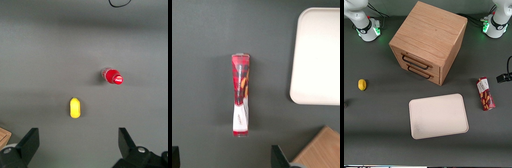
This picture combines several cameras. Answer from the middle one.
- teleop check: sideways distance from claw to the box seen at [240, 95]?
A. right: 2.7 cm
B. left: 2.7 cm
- A
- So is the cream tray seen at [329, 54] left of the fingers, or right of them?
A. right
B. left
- A
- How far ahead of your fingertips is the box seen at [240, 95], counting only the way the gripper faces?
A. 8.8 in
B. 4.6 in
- A
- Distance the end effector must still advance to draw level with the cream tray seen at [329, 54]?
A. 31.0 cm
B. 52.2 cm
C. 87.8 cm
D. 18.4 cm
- A
